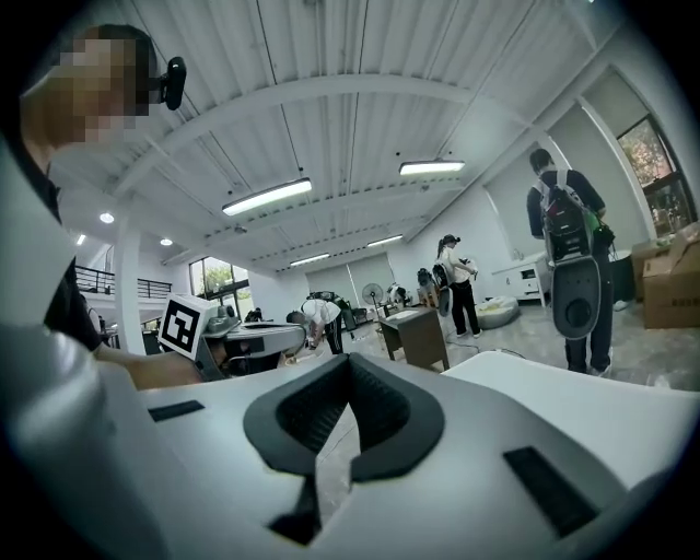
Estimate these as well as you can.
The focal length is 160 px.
less depth (the surface at x=455, y=209 vs the surface at x=333, y=194): the surface at x=333, y=194
less depth (the surface at x=483, y=300 vs the surface at x=483, y=307): the surface at x=483, y=307
less depth (the surface at x=329, y=237 vs the surface at x=428, y=190): the surface at x=428, y=190
